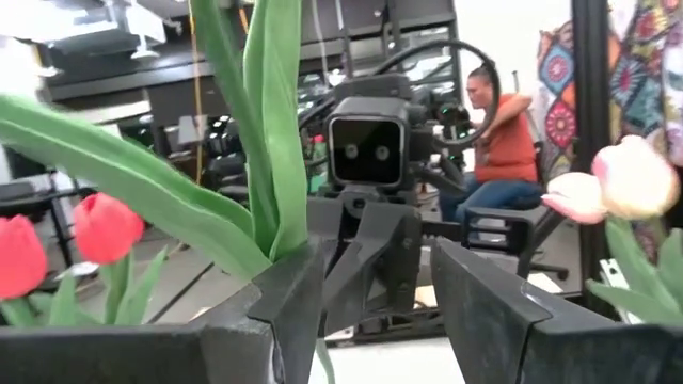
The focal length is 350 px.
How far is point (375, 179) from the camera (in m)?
0.213
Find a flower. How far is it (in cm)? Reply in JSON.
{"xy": [108, 224], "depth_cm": 23.0}
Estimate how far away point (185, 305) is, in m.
2.794
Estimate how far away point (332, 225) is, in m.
0.181
